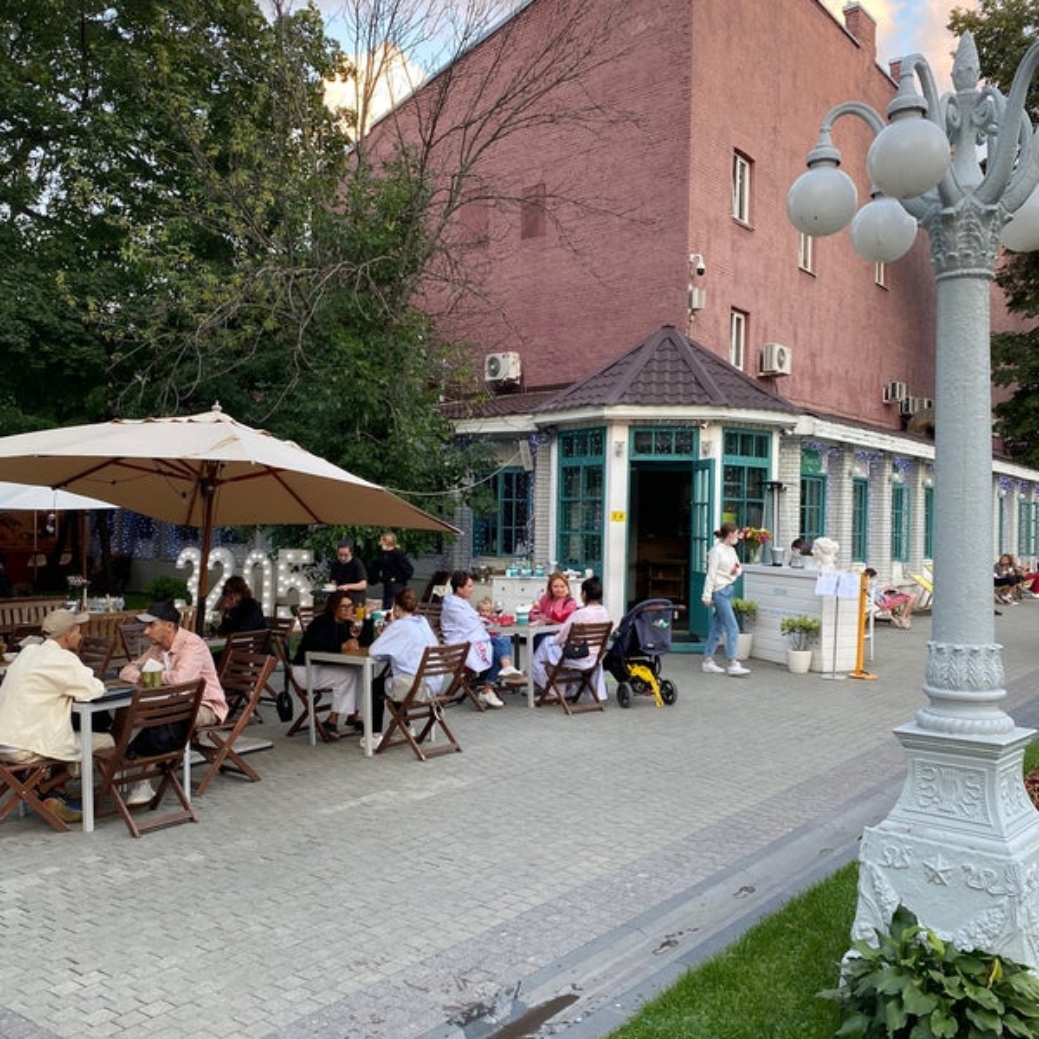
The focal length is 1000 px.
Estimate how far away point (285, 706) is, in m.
9.617
